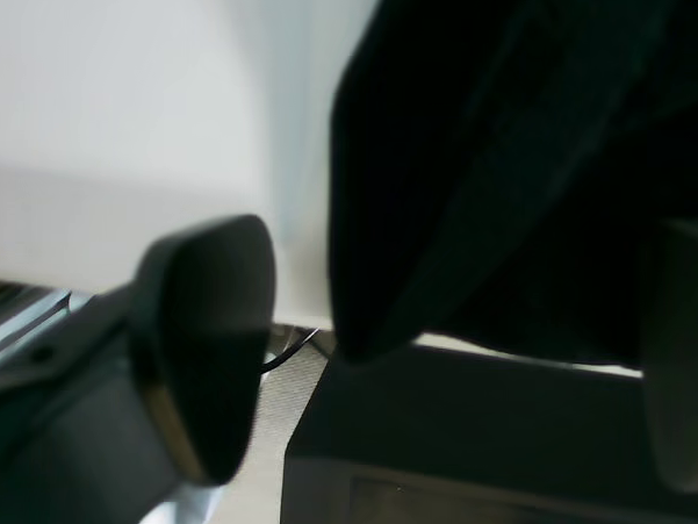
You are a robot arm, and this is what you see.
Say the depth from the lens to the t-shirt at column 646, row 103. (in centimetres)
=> It's 8.7 centimetres away.
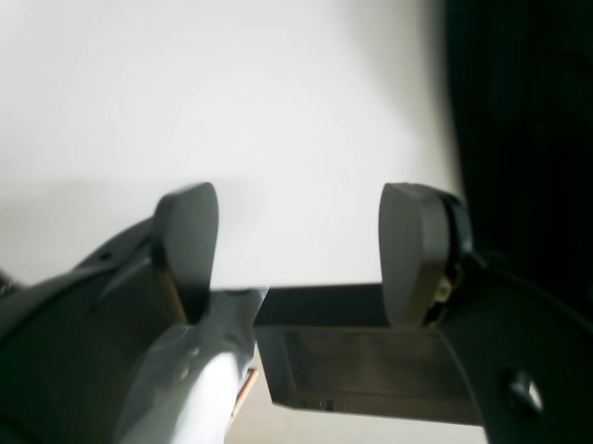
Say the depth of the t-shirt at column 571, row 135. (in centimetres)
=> It's 14.5 centimetres away.
